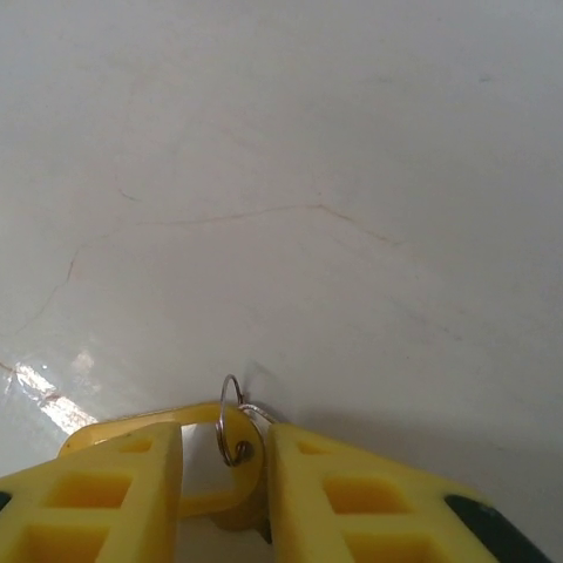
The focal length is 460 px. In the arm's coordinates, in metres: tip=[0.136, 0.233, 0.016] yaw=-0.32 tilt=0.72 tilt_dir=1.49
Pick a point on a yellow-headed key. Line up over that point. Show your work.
Yellow-headed key: at (185, 413)
Spot straight below the gripper: (228, 444)
Offset right in the picture ~ -0.009 m
Offset up in the picture ~ 0.006 m
Picture right, in the arm's axes = (cos(yaw), sin(yaw)) = (cos(-0.32), sin(-0.32)) = (0.949, -0.315)
Picture up, in the arm's axes = (-sin(yaw), cos(yaw)) = (0.315, 0.949)
Move = offset right * picture right + offset up * picture up = -0.009 * (0.949, -0.315) + 0.006 * (0.315, 0.949) = (-0.007, 0.009) m
New position = tip + move = (0.136, 0.233) + (-0.007, 0.009) = (0.129, 0.242) m
Distance to move = sqrt((-0.007)**2 + 0.009**2) = 0.011 m
Lined up already (within 0.02 m)? 0.011 < 0.02, so yes
